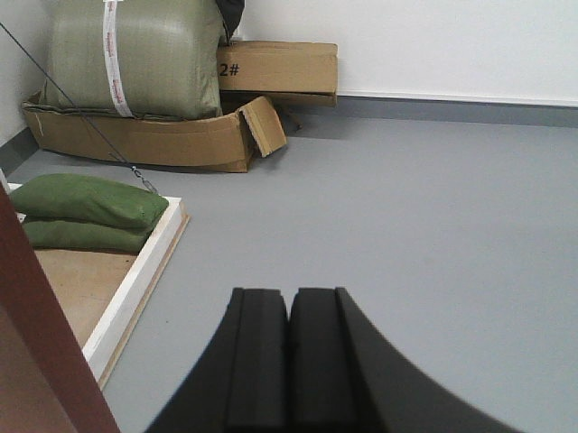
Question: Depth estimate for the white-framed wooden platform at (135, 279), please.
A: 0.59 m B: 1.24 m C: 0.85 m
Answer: B

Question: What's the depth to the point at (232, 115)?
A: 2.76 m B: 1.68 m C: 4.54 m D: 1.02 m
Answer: B

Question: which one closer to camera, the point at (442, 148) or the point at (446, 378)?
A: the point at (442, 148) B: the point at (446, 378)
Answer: B

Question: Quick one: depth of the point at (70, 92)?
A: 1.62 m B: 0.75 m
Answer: A

